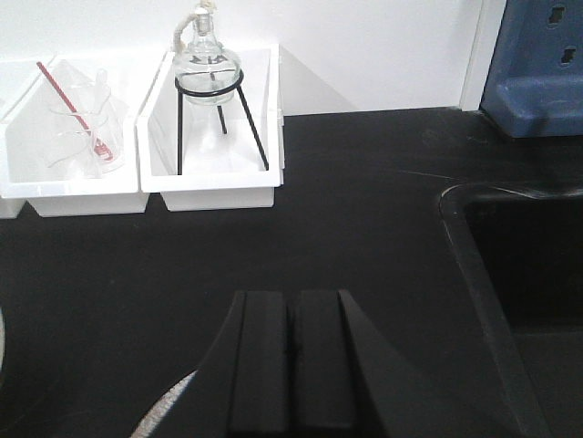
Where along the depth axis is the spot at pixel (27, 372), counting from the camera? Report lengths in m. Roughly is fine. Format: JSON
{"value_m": 0.41}

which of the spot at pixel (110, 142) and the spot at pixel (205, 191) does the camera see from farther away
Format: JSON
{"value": "spot at pixel (110, 142)"}

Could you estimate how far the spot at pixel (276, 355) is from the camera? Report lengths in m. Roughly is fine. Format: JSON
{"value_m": 0.09}

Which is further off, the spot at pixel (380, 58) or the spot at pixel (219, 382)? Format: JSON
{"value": "spot at pixel (380, 58)"}

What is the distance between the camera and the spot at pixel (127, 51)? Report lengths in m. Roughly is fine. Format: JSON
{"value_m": 0.64}

